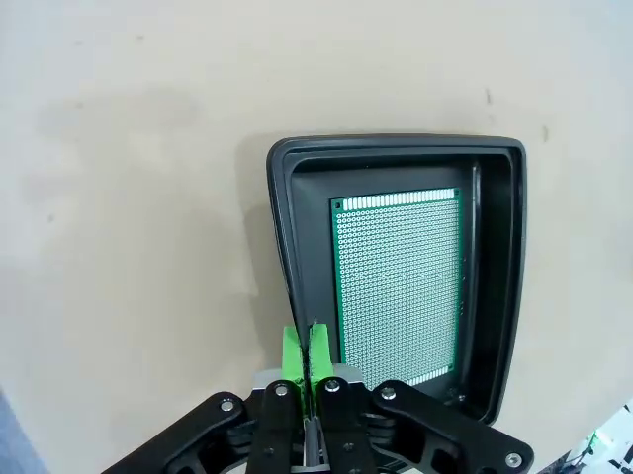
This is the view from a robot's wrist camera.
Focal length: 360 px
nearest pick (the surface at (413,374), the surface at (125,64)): surface at (125,64)
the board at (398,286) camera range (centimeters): 17.2
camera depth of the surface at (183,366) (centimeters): 16.8
